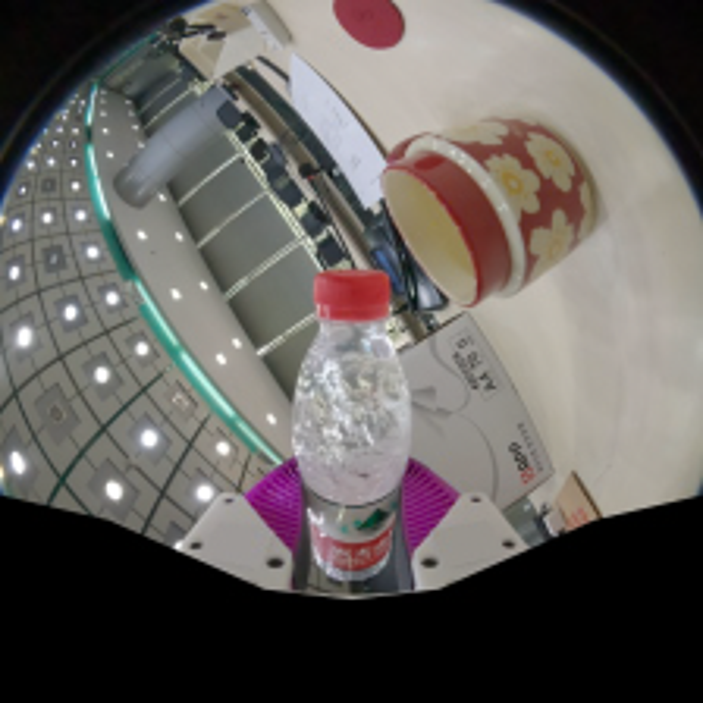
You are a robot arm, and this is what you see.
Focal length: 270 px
Input: How much distance separates the camera from the point at <472, 397>? Answer in feet.
Output: approx. 1.2 feet
Input: What is the depth value of the point at <252, 340>? Answer in feet.
Output: approx. 17.2 feet
Input: What is the depth value of the point at <123, 365>? Answer in feet.
Output: approx. 6.3 feet
Input: depth check: the red-and-cream cup located at <497, 202> beyond the point at <246, 425>? Write 1 for yes and 0 for no.
Output: 0
Input: Is the point at <359, 236> located more distant from the camera compared to the point at <262, 428>? Write 1 for yes and 0 for no.
Output: 0
Input: Quick one: depth of the point at <472, 208>? Answer in feet.
Output: approx. 0.3 feet
